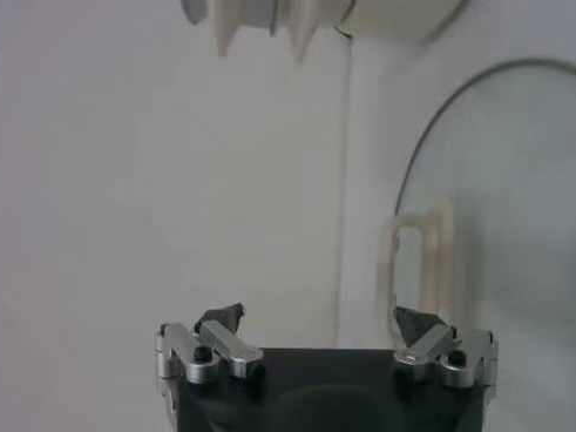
> hey which is further back, the surface at [351, 284] or the surface at [489, 244]
surface at [351, 284]
> The surface at [507, 341] nearer to the lens than the surface at [104, 82]? Write 1 for yes and 0 for no.
1
> the depth at the surface at [175, 79] in millimetres? Leave out the unit.
605
